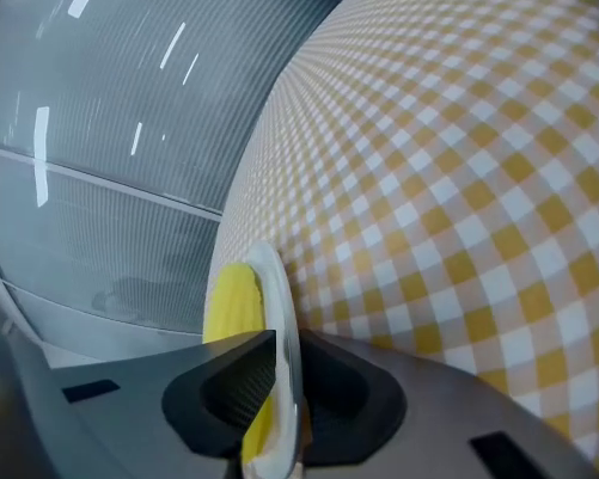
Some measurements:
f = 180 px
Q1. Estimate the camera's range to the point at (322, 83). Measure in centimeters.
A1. It's about 18.7 cm away.

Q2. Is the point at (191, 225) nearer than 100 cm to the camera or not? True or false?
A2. true

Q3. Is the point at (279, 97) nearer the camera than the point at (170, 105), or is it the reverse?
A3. That would be the point at (279, 97).

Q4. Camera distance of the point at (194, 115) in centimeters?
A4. 47.9 cm or so.

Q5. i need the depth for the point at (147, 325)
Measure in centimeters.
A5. The depth is 97.1 cm.

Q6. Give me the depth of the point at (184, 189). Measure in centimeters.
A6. 61.3 cm, roughly.

